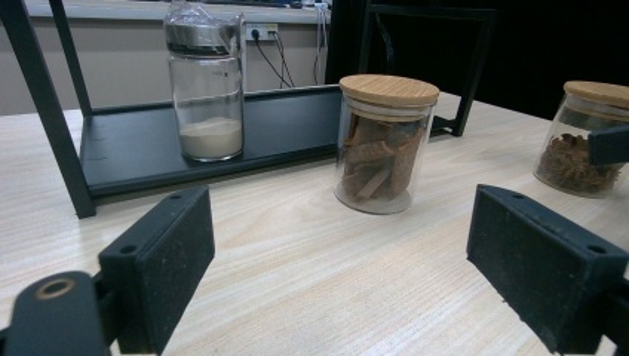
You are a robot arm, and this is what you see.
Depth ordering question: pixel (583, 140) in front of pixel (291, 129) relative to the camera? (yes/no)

Yes.

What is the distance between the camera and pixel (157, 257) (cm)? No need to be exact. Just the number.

7

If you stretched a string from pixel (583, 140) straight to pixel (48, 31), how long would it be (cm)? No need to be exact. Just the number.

163

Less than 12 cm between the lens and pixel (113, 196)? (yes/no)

No.

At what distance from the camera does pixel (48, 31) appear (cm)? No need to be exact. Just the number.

121

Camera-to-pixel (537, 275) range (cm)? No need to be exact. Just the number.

6

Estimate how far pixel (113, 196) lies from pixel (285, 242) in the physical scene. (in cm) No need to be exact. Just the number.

14

